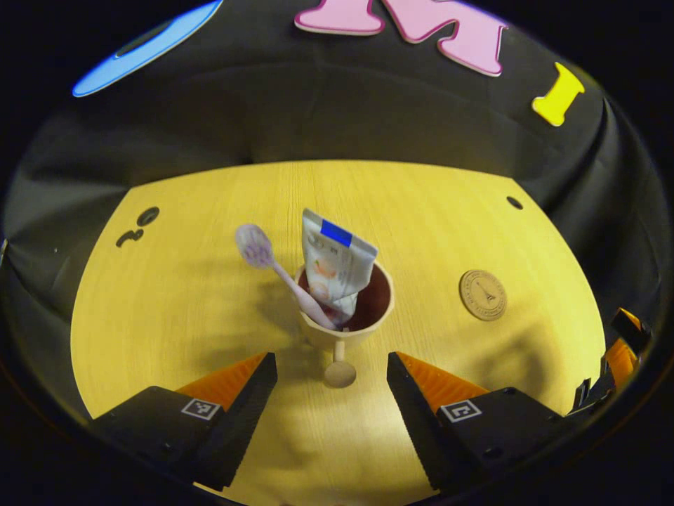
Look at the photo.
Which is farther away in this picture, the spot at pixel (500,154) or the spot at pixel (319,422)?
spot at pixel (500,154)
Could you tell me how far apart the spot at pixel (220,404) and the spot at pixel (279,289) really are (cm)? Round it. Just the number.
19
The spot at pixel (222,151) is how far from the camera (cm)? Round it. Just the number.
34
